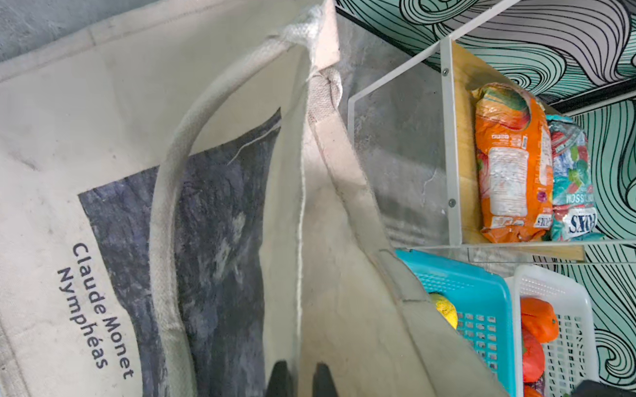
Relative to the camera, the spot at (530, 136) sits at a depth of 0.35 meters.
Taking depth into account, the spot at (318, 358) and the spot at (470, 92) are 0.30 meters apart.
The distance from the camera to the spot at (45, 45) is 0.26 meters.
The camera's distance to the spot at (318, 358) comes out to 0.19 meters.
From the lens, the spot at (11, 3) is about 0.25 meters away.
